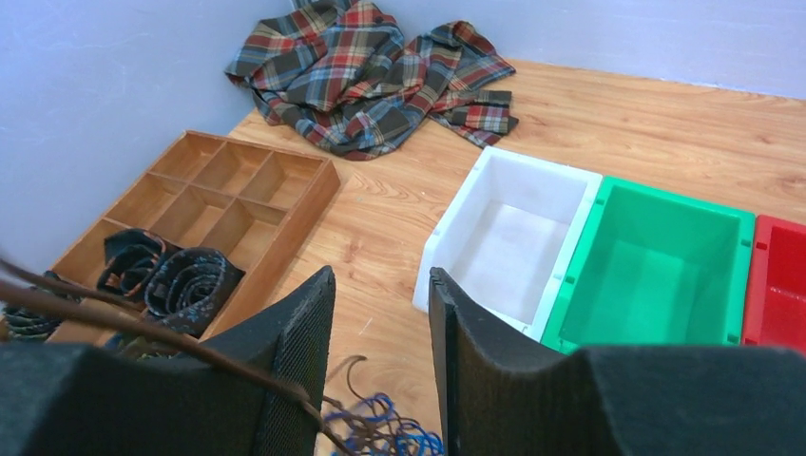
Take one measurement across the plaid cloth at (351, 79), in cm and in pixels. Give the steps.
True span ≈ 43.7 cm
Edge pixels: (231, 79), (495, 79)
Span in pixels = 495 - 231 = 264 px
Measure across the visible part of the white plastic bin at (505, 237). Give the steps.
True span ≈ 11.8 cm
Edge pixels: (443, 216), (567, 264)
Span in pixels = √((567 - 443)² + (264 - 216)²) = 133 px
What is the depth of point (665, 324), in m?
0.371
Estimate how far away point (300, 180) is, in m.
0.562
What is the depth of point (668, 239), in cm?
39.4
